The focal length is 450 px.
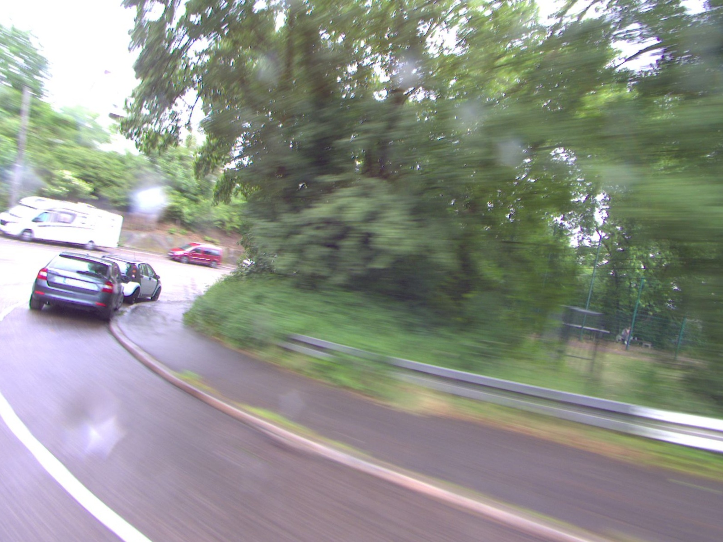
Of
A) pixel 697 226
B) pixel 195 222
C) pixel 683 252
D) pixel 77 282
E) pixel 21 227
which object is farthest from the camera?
pixel 195 222

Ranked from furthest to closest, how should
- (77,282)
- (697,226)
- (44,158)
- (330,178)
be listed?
(44,158)
(77,282)
(330,178)
(697,226)

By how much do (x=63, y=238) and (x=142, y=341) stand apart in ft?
84.9

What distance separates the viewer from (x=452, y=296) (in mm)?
12419

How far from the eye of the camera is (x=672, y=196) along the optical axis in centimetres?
498

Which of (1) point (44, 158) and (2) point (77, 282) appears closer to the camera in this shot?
(2) point (77, 282)

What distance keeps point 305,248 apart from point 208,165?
42.1 ft

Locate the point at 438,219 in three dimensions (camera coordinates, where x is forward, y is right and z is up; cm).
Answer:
(902, 154, 99)

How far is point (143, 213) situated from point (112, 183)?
13.8 ft

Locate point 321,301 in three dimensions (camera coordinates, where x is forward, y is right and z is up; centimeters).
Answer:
(913, -83, -61)

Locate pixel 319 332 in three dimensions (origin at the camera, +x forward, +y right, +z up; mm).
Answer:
(7636, -724, -1025)

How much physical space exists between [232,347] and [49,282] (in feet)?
15.9

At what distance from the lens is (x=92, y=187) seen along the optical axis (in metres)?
36.1

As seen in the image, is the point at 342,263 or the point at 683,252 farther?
the point at 342,263

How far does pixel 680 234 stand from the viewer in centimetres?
545

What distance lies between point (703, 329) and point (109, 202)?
42.0m

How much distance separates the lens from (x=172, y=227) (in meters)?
43.1

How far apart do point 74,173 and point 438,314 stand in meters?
36.7

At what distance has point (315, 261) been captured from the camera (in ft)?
28.9

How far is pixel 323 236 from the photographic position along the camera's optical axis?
8958mm

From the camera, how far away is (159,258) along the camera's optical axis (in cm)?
3749

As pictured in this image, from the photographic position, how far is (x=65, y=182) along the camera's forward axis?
34.1 metres
